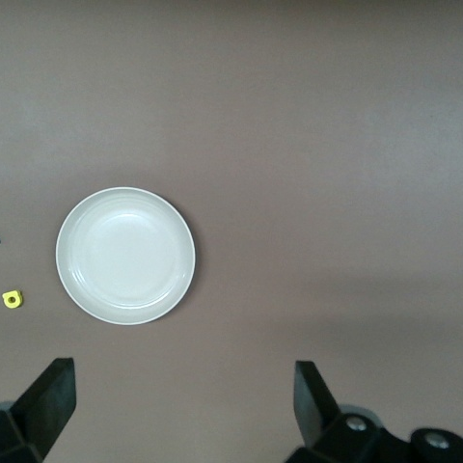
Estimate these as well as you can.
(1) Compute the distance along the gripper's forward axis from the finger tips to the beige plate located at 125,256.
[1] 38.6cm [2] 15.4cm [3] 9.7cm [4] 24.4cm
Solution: [1] 38.6cm
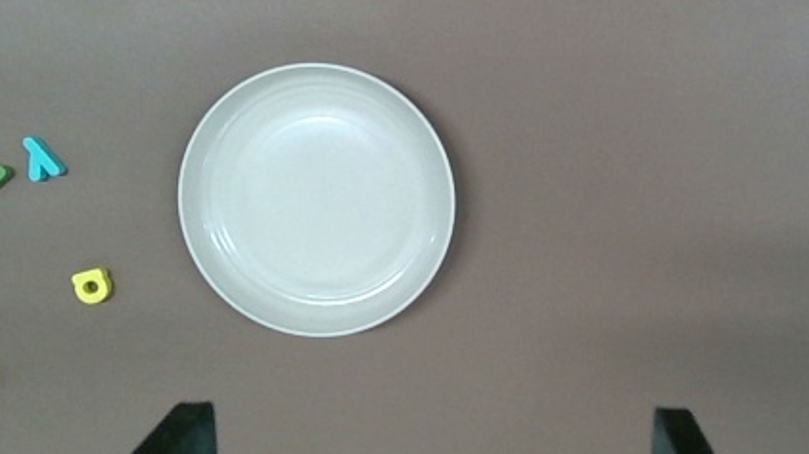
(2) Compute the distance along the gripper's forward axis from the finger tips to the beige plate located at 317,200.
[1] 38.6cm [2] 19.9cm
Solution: [1] 38.6cm
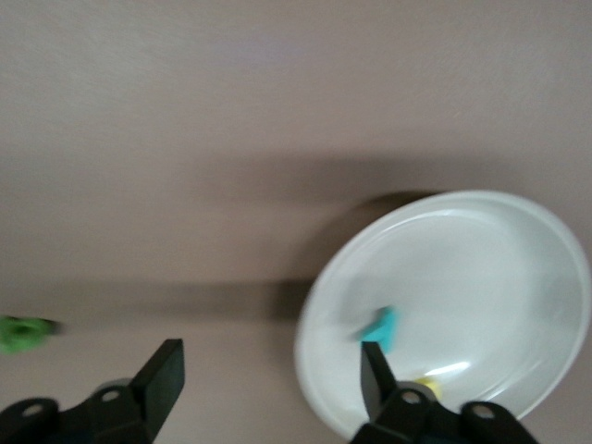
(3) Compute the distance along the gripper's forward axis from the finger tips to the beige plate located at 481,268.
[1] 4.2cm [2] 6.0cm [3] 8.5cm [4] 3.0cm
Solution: [3] 8.5cm
